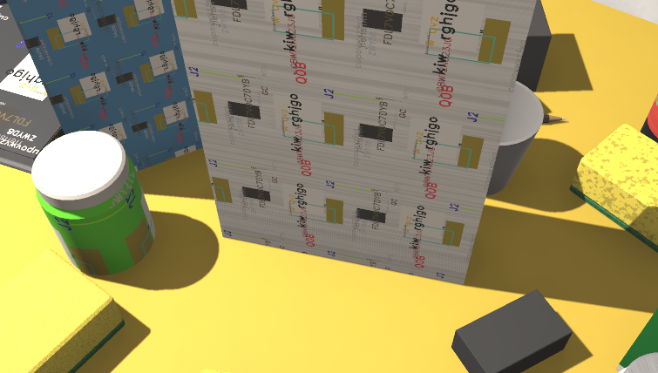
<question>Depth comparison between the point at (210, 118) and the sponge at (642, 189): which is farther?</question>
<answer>The sponge at (642, 189) is the farther one.</answer>
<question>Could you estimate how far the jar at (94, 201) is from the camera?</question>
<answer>497 mm, roughly.</answer>
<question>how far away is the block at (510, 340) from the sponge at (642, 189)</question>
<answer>Roughly 173 mm in a straight line.</answer>
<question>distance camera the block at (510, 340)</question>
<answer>I'd say 495 mm.</answer>
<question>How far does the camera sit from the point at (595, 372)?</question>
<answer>The camera is 509 mm from the point at (595, 372).</answer>
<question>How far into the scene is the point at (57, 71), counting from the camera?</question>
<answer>Estimated at 524 mm.</answer>
